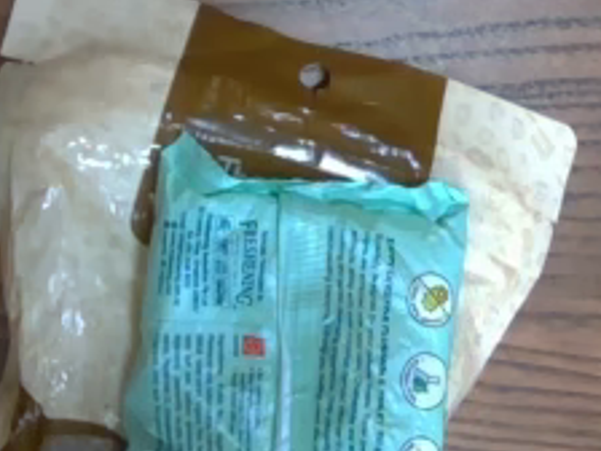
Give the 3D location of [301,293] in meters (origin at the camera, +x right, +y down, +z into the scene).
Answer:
(0.001, 0.016, 0.201)

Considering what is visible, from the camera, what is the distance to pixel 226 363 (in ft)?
0.67

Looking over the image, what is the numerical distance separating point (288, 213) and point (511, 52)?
0.280 feet

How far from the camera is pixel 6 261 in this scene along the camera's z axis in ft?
0.71

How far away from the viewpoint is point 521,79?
0.792 ft

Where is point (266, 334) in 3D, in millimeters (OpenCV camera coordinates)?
(-7, 25, 202)

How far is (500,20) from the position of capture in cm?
23.8

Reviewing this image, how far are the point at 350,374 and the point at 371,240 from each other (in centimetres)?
3.1

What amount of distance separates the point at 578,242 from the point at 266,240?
0.337ft

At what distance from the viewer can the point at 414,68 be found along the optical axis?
0.24 m

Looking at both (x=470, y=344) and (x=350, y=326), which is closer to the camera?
(x=350, y=326)

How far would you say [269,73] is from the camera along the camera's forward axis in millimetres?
223

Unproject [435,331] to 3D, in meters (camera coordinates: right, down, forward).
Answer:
(0.032, 0.025, 0.206)

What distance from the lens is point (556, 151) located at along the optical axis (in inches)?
9.63

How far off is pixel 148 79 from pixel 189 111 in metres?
0.01

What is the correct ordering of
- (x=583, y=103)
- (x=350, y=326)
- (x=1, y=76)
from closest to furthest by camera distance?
(x=350, y=326), (x=1, y=76), (x=583, y=103)

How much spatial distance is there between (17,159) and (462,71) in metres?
0.12

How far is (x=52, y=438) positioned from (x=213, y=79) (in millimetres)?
94

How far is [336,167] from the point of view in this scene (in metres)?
0.22

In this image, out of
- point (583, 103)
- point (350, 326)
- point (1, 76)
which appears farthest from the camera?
point (583, 103)

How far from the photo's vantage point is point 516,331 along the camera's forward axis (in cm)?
25.4

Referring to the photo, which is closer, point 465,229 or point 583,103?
point 465,229

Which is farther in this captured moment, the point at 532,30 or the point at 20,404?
the point at 532,30
